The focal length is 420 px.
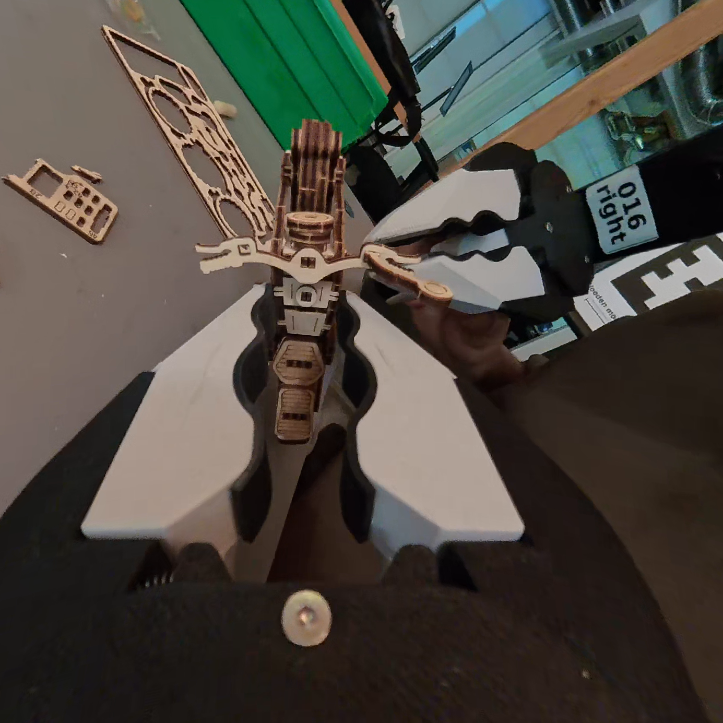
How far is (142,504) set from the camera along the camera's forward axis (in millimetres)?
65

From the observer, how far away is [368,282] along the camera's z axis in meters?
0.379

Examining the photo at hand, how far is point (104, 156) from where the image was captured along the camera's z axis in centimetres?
18.7

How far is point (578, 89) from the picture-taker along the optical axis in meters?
2.356

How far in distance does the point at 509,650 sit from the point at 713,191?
0.225 metres

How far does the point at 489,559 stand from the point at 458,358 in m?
0.231

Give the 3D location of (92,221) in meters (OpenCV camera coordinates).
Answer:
(-0.116, -0.060, 0.161)

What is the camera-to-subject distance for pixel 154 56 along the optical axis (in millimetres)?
269

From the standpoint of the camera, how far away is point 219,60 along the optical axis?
374 millimetres

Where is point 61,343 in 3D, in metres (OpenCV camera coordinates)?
(-0.105, -0.007, 0.134)

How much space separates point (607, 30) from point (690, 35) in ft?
6.669

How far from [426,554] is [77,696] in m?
0.044

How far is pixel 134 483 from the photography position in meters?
0.068

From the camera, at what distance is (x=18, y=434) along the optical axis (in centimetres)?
11.3

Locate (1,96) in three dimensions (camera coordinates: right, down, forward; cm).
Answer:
(-15.0, -11.0, 14.9)

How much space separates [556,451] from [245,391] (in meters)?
0.203

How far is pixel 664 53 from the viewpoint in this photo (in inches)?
88.23
